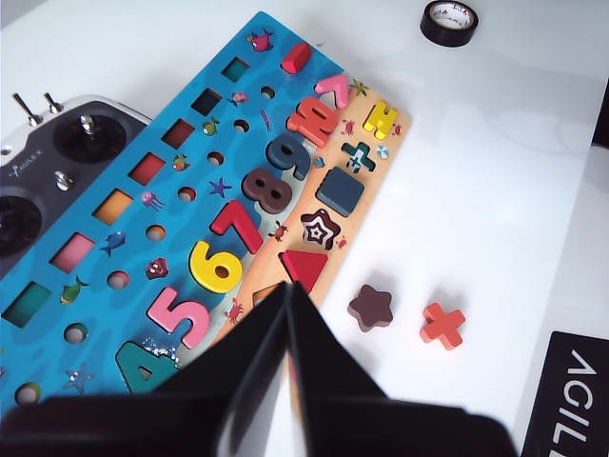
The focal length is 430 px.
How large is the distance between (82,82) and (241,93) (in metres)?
0.177

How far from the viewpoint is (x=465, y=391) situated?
0.335 metres

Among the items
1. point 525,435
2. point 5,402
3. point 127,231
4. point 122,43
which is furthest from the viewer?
point 122,43

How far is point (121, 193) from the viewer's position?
29.5 cm

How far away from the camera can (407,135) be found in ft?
1.460

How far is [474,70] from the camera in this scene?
500 mm

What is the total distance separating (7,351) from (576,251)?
0.461 meters

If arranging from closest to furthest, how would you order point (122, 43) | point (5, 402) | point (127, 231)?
point (5, 402)
point (127, 231)
point (122, 43)

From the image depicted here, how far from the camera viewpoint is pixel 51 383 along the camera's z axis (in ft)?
0.793

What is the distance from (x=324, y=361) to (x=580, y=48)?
2.059ft

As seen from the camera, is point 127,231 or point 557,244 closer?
point 127,231

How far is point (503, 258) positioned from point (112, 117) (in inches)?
13.76

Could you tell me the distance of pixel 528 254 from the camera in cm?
39.7

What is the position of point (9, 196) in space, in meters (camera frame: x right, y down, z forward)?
(-0.195, -0.021, 0.278)

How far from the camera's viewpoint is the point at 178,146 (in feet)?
1.057

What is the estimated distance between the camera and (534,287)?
1.239 ft

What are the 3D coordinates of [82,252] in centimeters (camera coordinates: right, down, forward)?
(-14.5, 1.5, 27.3)

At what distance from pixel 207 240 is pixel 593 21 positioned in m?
0.599

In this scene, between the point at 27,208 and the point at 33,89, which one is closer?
the point at 27,208

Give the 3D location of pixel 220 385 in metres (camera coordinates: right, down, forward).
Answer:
(-0.015, 0.025, 0.071)

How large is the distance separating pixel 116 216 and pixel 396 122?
0.839 feet

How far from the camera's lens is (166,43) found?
1.494 feet
